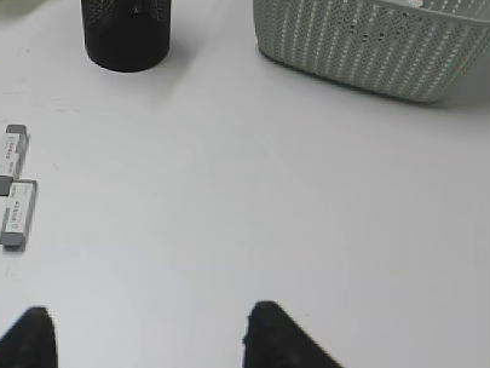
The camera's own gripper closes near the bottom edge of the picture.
To line the gripper up with the basket at column 320, row 23, it should move 5.3 inches right and 1.1 inches up.
The basket at column 320, row 23 lies at roughly 18.2 inches from the camera.
